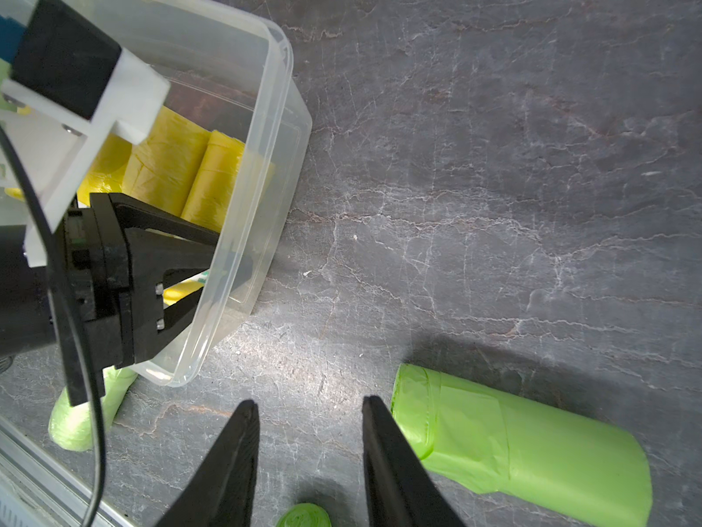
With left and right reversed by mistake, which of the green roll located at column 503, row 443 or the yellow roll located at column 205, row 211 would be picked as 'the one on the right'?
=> the yellow roll
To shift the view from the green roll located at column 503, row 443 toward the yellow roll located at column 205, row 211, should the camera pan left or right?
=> left
